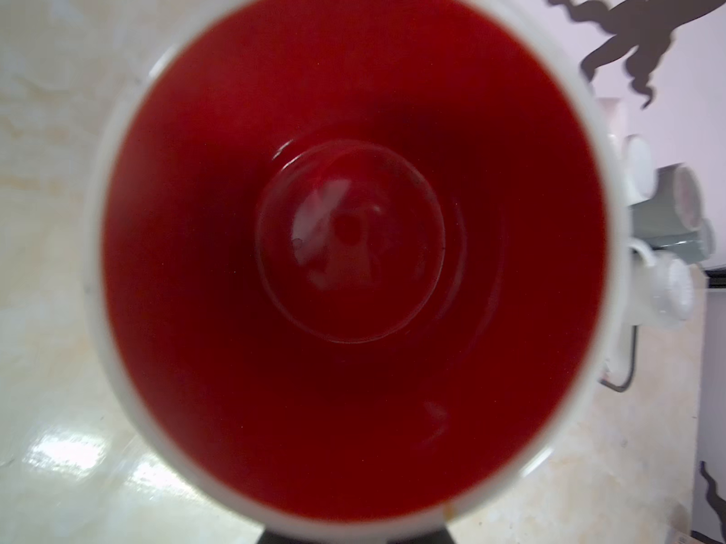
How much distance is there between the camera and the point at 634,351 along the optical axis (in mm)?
511

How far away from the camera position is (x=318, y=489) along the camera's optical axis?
0.201ft

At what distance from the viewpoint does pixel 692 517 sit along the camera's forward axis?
22.32 inches

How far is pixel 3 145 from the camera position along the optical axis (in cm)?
17.0

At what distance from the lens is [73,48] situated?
18.8 cm

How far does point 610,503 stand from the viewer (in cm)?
45.0

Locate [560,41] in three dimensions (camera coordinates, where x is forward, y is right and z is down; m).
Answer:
(0.466, 0.301, -0.331)

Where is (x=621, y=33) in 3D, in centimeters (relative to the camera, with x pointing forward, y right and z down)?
(43.9, 37.0, -32.0)

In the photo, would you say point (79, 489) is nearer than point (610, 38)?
Yes

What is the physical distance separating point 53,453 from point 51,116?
0.193 meters

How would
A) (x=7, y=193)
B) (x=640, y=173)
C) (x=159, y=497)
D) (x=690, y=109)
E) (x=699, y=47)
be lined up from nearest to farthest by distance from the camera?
(x=7, y=193) → (x=159, y=497) → (x=640, y=173) → (x=699, y=47) → (x=690, y=109)

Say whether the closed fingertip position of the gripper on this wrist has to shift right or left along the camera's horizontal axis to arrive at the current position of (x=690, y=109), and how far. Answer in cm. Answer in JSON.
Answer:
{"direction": "right", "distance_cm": 52.3}

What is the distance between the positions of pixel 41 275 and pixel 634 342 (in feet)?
2.365

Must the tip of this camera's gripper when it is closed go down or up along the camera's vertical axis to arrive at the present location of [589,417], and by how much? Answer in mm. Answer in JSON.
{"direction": "down", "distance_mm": 139}

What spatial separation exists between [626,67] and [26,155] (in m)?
0.713

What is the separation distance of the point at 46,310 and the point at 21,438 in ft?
0.224

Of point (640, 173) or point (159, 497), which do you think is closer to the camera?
point (159, 497)

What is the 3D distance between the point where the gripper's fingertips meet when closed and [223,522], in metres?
0.195

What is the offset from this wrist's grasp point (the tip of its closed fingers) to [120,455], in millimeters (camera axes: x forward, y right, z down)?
(95, -150, 62)

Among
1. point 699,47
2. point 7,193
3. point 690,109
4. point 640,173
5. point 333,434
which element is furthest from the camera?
point 690,109

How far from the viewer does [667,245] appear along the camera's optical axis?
0.408 metres

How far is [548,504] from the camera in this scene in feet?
1.272

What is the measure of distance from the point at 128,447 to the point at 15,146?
18.8cm

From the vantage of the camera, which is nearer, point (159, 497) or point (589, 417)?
point (159, 497)

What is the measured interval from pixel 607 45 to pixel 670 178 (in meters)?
0.245

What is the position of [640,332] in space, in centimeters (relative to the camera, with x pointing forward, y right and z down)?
(52.6, 45.6, 9.3)

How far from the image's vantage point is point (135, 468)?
195mm
